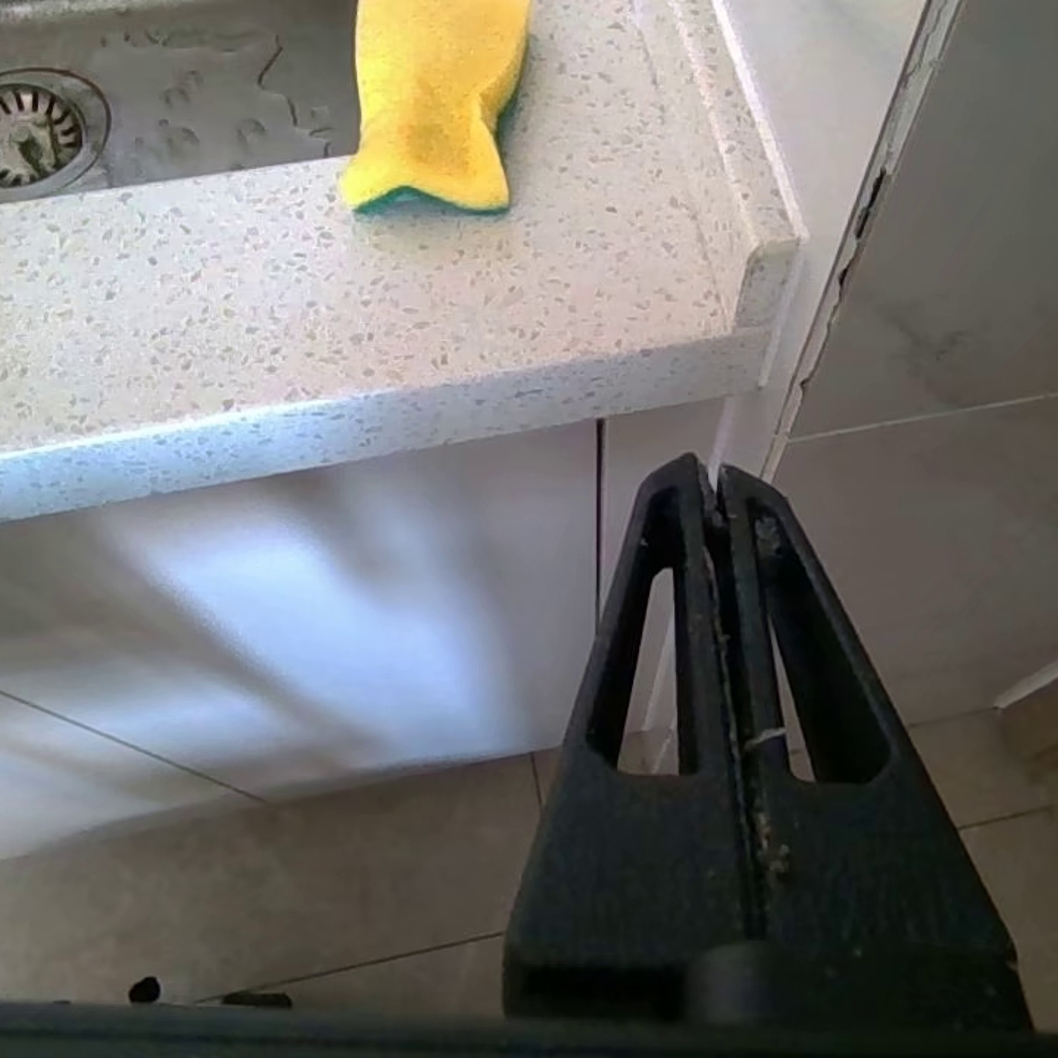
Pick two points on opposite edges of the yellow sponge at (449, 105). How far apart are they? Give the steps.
Real size ~ 4.8 cm
Edges: (360, 97), (501, 110)
Size in the image = sqrt((501 - 360)**2 + (110 - 97)**2) = 142 px
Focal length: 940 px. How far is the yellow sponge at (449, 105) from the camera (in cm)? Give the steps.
Depth = focal length * real size / size in the image = 940 * 4.8 / 142 = 31.8 cm
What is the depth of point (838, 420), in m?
0.332
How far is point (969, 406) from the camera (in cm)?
34.6
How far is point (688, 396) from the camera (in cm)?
32.1
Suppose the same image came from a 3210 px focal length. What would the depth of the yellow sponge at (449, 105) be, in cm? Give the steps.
Depth = focal length * real size / size in the image = 3210 * 4.8 / 142 = 108.5 cm
